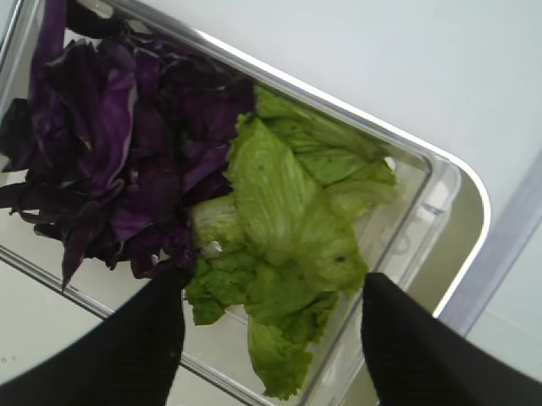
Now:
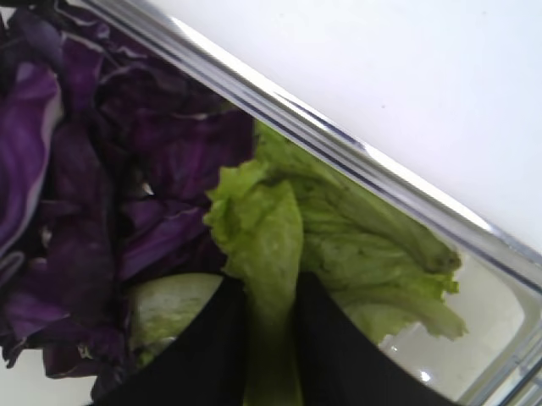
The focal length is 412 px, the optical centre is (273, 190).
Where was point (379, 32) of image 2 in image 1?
[329, 25]
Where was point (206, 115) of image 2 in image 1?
[224, 86]
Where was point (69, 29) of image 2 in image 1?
[137, 45]
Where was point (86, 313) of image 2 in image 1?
[163, 217]
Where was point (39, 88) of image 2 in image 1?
[123, 82]
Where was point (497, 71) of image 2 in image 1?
[406, 40]
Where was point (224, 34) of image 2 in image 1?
[231, 39]
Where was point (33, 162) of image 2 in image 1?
[124, 127]
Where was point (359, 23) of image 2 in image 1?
[315, 21]
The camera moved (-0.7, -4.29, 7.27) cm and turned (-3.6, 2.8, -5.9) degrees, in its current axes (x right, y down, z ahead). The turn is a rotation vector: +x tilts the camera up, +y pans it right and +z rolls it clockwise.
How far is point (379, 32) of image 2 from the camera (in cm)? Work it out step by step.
Match in image 1: (329, 25)
Lens distortion: small
Without the rotation = (329, 25) rotated by (3.6, -2.8, 5.9) degrees = (328, 1)
Shift in x = 328 - 379 = -51 px
Pixels from centre = 328 - 273 = 55 px
Depth = (focal length · move right - pixels from centre · move ahead) / shift = (412 · (-0.7) - 55 · 7.27) / (-51) = (-288.4 - 399.85) / (-51) = -688.25 / (-51) = 13.5 cm
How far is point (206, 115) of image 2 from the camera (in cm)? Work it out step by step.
Match in image 1: (224, 86)
Lens distortion: small
Without the rotation = (224, 86) rotated by (3.6, -2.8, 5.9) degrees = (215, 52)
Shift in y = 52 - 115 = -63 px
Pixels from centre = 52 - 190 = -138 px
Depth = (focal length · move down - pixels from centre · move ahead) / shift = (412 · (-4.29) - (-138) · 7.27) / (-63) = (-1767.48 - (-1003.26)) / (-63) = -764.22 / (-63) = 12.1 cm
